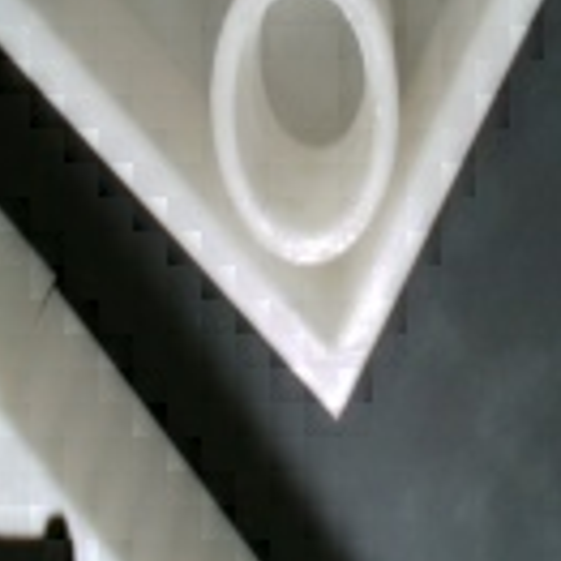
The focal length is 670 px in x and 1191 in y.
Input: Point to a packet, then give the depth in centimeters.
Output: Not in this picture
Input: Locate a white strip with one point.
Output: (83, 396)
